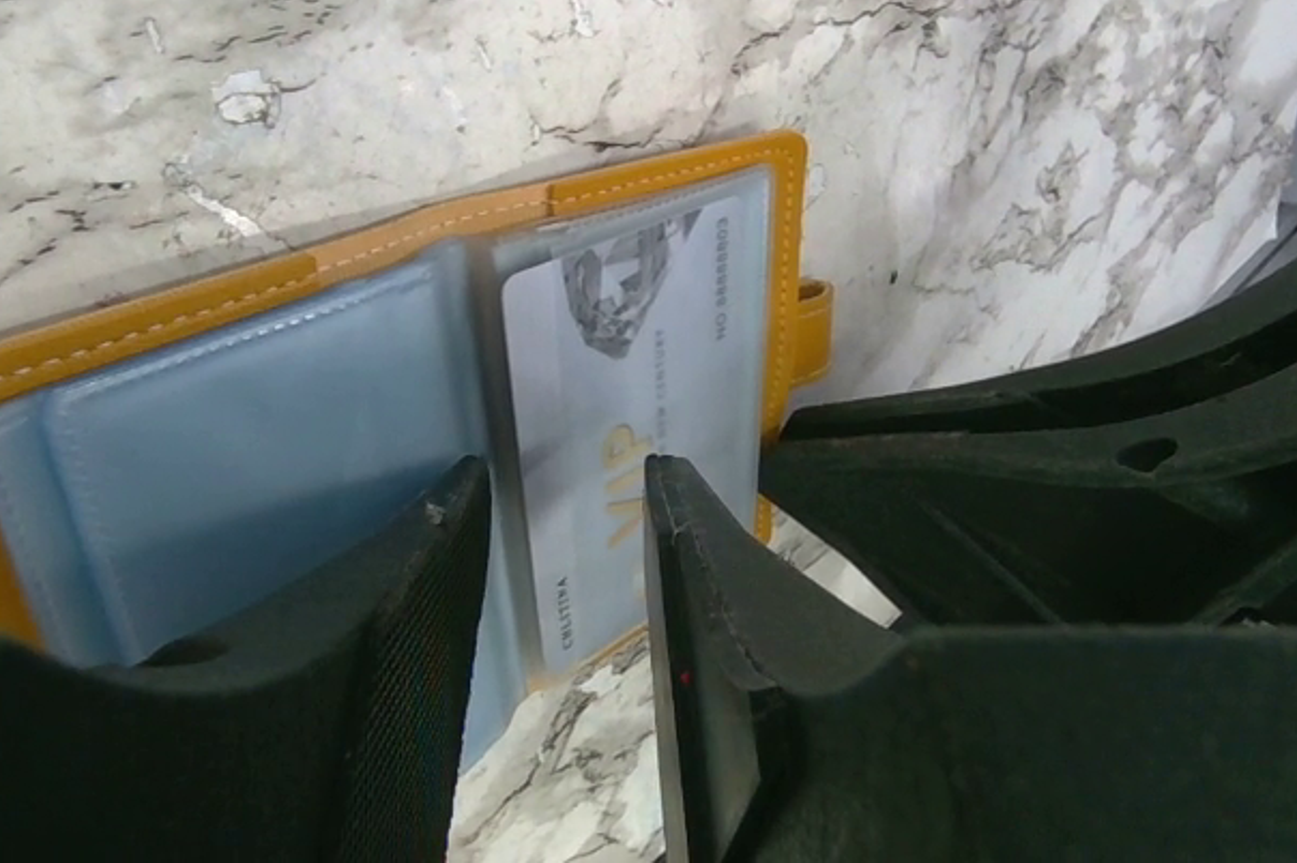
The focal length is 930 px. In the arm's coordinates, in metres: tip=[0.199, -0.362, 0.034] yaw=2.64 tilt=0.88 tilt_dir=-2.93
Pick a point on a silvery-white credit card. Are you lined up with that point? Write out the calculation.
Silvery-white credit card: pixel (628, 370)
Spot straight below the gripper: (528, 455)
Gap right in the picture ≈ 0.022 m
Gap up in the picture ≈ 0.011 m
Picture right, in the arm's axes = (cos(yaw), sin(yaw)) = (cos(2.64), sin(2.64)) = (-0.877, 0.481)
Picture up, in the arm's axes = (-sin(yaw), cos(yaw)) = (-0.481, -0.877)
Move = gap right × picture right + gap up × picture up = 0.022 × (-0.877, 0.481) + 0.011 × (-0.481, -0.877) = (-0.025, 0.001) m
Goal = tip + move = (0.199, -0.362) + (-0.025, 0.001) = (0.174, -0.361) m
Distance to move = √((-0.025)² + 0.001²) = 0.025 m
Lined up (within 0.02 m)? 0.025 ≥ 0.02, so no
